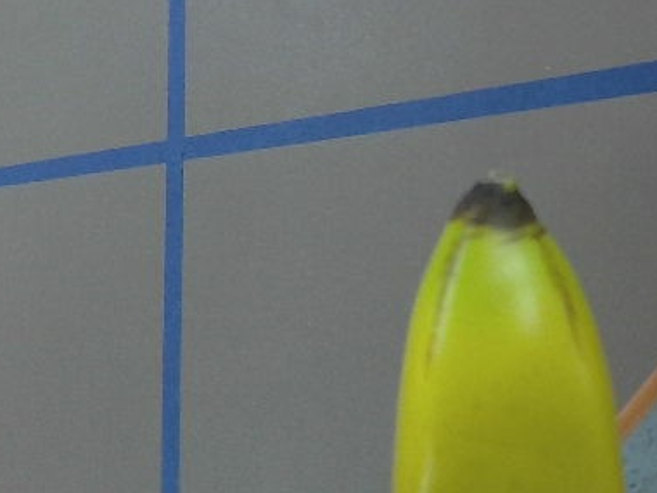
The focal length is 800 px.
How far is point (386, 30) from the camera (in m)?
0.308
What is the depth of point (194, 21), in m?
0.355
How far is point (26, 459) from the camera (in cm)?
37.0
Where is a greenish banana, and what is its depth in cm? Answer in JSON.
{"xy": [509, 464], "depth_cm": 12.4}
